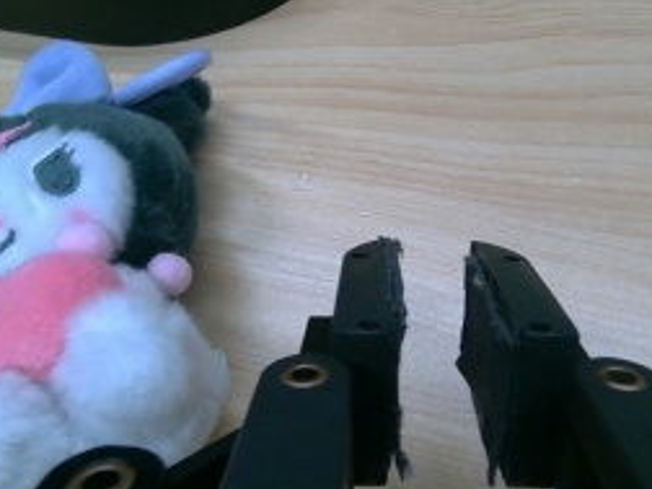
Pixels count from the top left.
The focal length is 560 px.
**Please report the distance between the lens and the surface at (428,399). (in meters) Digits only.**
0.134

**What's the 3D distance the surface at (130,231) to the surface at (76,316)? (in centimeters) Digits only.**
3.2

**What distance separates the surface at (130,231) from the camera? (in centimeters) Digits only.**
12.9

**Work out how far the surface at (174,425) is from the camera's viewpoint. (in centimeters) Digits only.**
8.5

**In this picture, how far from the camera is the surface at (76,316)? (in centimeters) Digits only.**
10.1

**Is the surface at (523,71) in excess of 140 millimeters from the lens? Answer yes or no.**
yes

